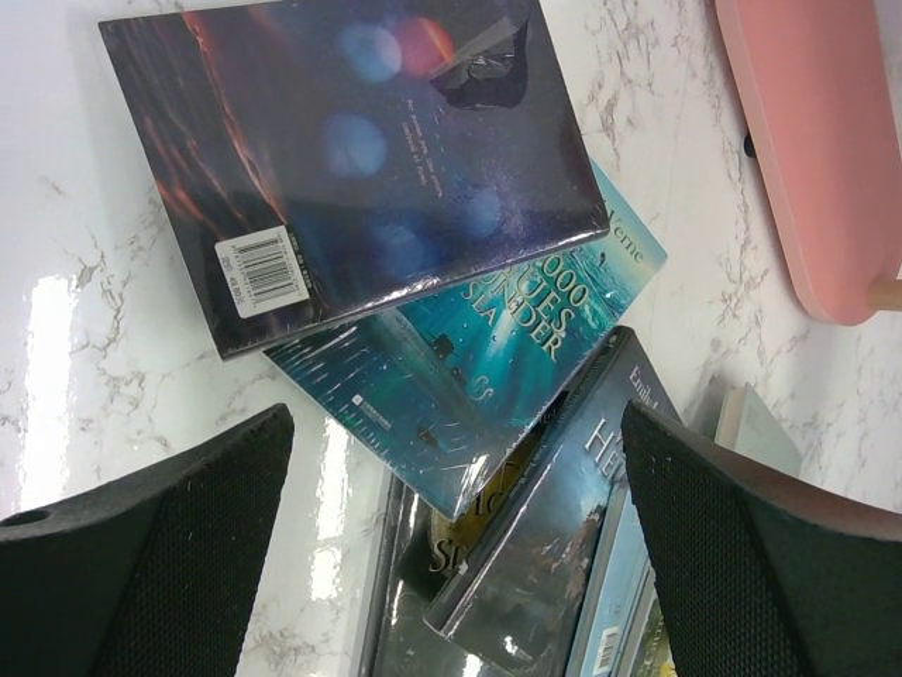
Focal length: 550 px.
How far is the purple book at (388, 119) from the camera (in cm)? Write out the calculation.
Physical size ≈ 21.3 cm
Endpoints: (161, 193), (557, 65)
Size in the image = √((557 − 161)² + (193 − 65)²) = 416 px
Depth = focal length × physical size / size in the image = 550 × 21.3 / 416 = 28.2 cm
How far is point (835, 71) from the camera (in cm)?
45.7
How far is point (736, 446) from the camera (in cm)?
42.2
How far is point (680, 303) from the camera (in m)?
0.44
